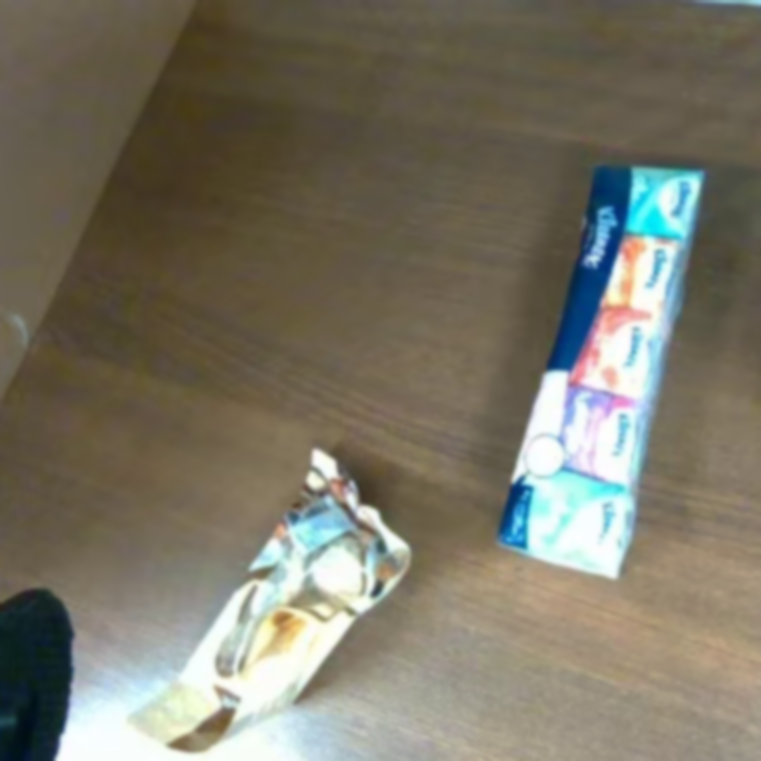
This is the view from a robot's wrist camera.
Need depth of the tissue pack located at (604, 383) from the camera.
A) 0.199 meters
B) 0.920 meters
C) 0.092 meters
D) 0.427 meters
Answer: D) 0.427 meters
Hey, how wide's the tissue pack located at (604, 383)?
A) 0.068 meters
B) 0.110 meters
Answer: A) 0.068 meters
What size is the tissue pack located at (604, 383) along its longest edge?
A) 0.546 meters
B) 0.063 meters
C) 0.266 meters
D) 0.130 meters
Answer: C) 0.266 meters
